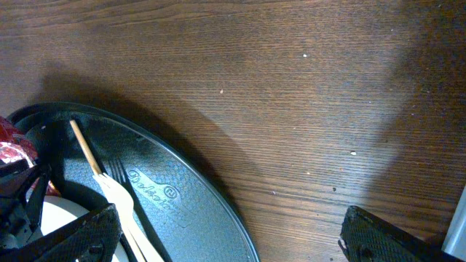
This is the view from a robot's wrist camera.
### How far forward must the end effector still travel before its fingertips draw level with the fork seen at (117, 195)?
It's 12.8 centimetres.

### Do we move right or left to line up with the fork seen at (117, 195)?
That's left.

